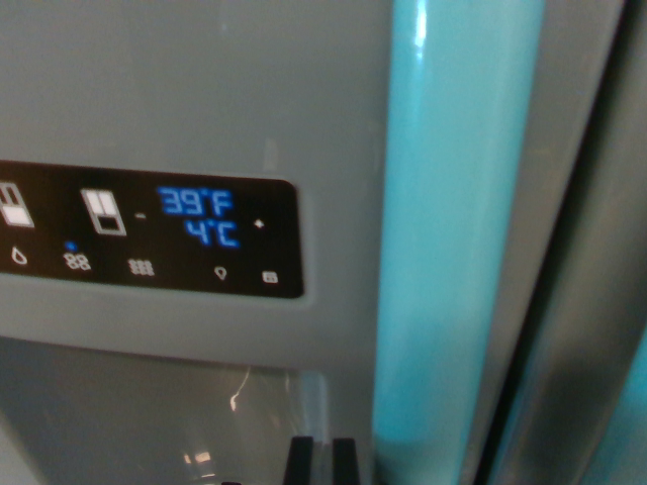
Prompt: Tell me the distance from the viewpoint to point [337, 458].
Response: 13.2 cm

